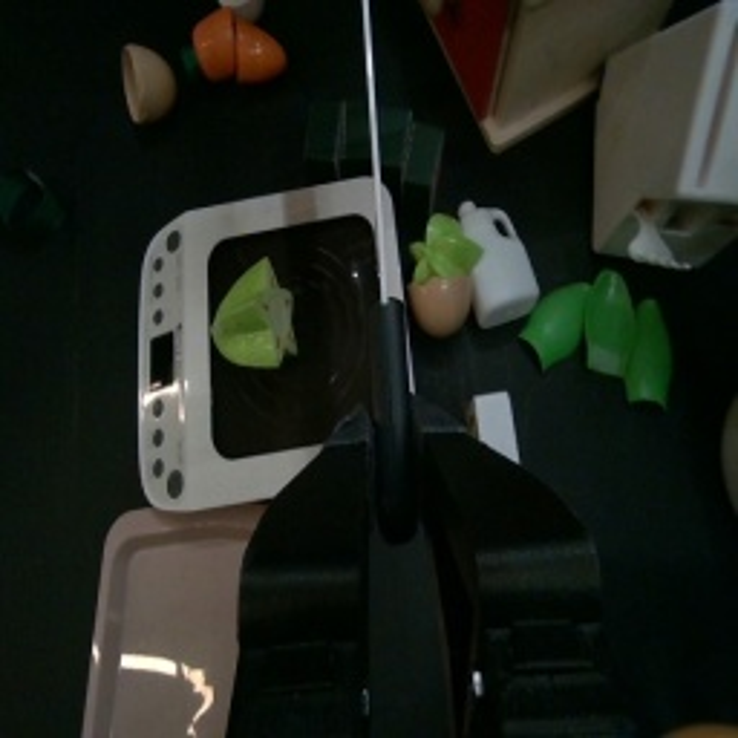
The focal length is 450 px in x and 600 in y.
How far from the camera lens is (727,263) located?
0.312 metres

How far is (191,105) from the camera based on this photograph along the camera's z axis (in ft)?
1.176

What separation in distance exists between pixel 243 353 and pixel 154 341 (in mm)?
78

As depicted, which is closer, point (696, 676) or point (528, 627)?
point (528, 627)

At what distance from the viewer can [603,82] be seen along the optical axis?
31.9 centimetres

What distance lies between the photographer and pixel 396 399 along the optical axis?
0.392 feet

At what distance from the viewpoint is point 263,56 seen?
33.5 cm

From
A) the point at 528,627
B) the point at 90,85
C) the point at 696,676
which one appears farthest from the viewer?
the point at 90,85

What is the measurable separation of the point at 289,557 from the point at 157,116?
0.349 metres

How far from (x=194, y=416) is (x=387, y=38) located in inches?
10.57

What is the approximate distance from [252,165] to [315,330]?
0.422 ft

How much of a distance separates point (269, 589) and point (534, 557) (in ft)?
0.141

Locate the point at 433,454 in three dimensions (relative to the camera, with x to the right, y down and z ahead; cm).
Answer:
(1.5, 1.4, 10.4)

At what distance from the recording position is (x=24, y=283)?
33.7cm

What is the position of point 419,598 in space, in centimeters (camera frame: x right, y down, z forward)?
(3.1, 10.5, 27.8)

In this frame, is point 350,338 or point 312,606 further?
point 350,338

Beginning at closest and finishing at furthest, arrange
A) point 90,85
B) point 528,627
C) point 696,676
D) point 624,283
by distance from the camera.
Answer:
point 528,627, point 696,676, point 624,283, point 90,85

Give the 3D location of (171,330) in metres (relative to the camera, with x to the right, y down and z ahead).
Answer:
(-0.126, -0.020, 0.289)

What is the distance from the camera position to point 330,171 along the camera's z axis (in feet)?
1.004

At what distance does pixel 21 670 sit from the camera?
0.279 meters

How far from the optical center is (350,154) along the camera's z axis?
0.298 metres

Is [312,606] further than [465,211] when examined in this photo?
No

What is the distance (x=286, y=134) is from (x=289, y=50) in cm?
6.1
